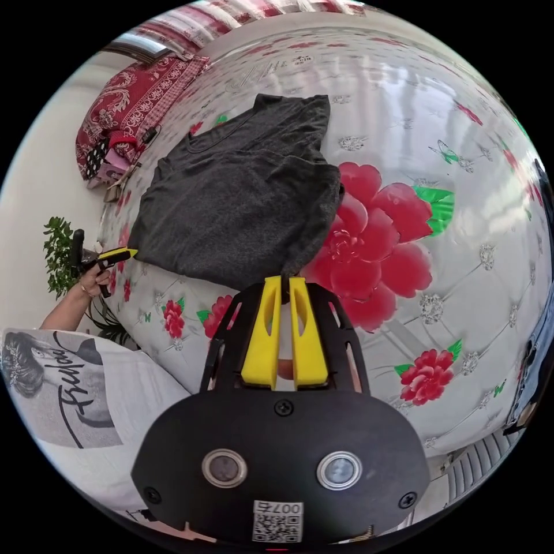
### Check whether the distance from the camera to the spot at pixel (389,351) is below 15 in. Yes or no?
yes

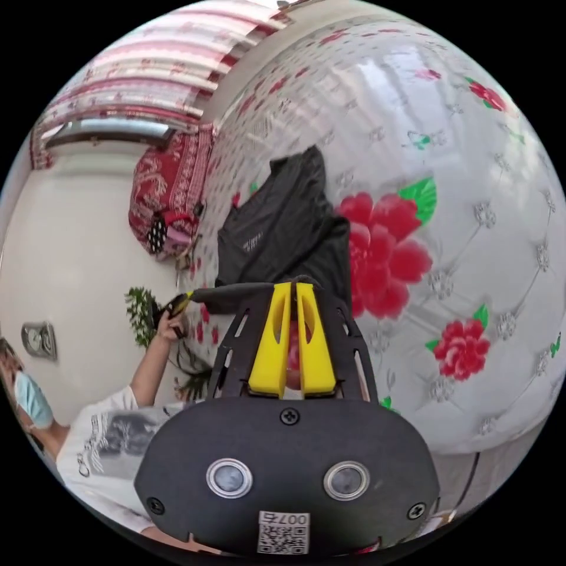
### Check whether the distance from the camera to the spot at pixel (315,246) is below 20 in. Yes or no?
yes

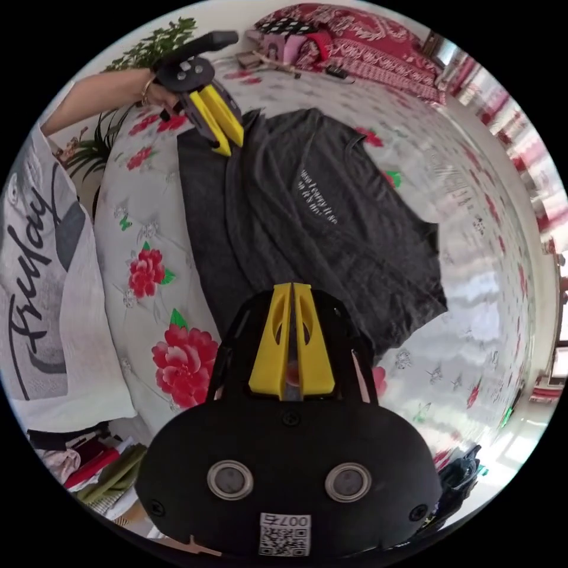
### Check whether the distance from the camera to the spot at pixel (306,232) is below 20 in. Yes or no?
yes

